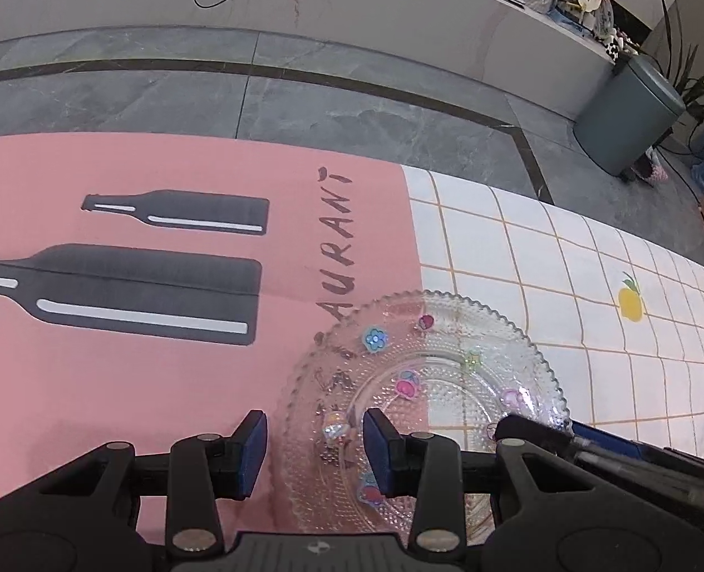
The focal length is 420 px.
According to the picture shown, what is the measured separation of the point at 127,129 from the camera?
2.419ft

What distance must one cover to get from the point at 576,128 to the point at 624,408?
1365 mm

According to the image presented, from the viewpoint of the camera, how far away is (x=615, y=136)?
1.126m

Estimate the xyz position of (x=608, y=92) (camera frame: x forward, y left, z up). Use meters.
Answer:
(1.089, -0.868, 0.662)

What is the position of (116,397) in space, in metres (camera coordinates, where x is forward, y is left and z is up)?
(0.154, 0.102, -0.047)

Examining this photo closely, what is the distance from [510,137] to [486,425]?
1.082 m

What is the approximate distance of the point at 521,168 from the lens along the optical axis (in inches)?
40.07

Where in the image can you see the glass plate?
[454,350]

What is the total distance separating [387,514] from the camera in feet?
0.533

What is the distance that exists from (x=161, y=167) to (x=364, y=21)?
1.074 m

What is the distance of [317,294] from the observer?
0.206 meters

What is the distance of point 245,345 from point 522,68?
135.9 centimetres

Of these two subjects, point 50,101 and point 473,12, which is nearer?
point 50,101

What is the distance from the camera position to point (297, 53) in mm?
1004

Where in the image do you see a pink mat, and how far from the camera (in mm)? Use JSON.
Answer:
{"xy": [38, 350], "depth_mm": 151}

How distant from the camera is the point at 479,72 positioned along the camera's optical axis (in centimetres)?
117.2

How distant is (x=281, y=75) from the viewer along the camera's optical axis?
0.933 metres

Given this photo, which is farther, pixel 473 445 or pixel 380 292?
pixel 380 292

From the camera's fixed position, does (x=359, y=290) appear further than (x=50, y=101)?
No
